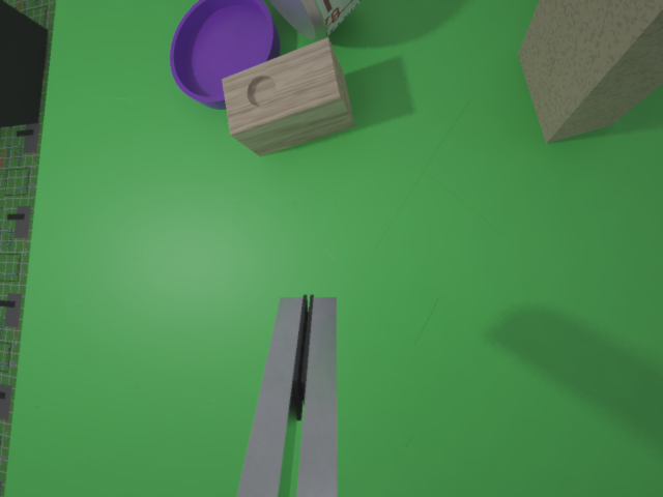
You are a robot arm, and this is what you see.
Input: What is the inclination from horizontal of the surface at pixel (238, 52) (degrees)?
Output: 0 degrees
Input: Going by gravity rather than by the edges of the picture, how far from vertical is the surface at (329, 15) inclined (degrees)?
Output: 9 degrees
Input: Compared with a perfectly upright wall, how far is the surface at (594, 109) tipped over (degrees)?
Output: 0 degrees
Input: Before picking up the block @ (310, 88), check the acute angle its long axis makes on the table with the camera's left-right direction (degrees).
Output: 11 degrees
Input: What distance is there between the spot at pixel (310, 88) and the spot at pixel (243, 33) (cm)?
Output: 9 cm
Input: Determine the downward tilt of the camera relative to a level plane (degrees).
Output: 73 degrees
